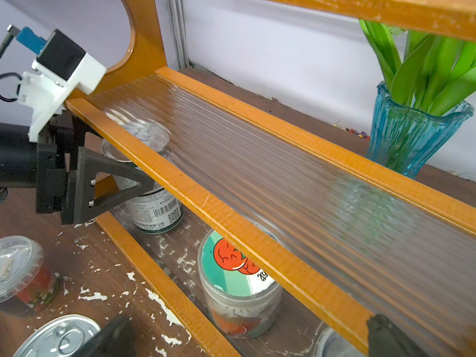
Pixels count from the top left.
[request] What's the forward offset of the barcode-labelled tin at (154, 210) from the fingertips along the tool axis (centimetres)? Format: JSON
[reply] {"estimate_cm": 20.5}
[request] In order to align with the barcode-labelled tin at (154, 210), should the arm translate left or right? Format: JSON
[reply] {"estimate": "left"}
